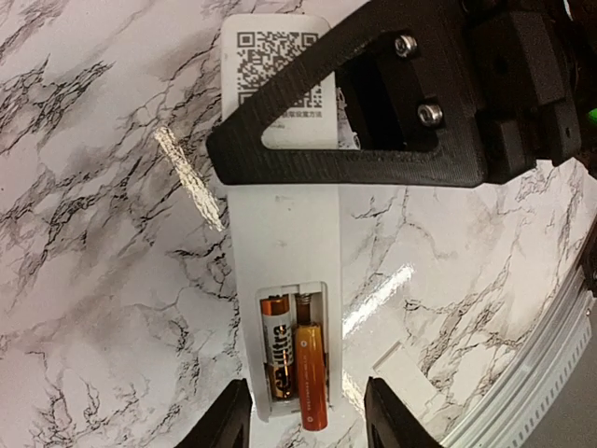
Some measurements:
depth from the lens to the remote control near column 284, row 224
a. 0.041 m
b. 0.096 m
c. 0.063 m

b. 0.096 m

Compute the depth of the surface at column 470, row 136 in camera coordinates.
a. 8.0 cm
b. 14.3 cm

a. 8.0 cm

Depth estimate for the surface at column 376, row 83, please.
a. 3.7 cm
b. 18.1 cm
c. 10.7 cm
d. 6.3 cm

c. 10.7 cm

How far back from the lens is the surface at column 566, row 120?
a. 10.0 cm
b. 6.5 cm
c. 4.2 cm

b. 6.5 cm

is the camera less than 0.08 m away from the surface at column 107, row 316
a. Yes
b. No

b. No

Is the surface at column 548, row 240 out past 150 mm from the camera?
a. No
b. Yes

b. Yes

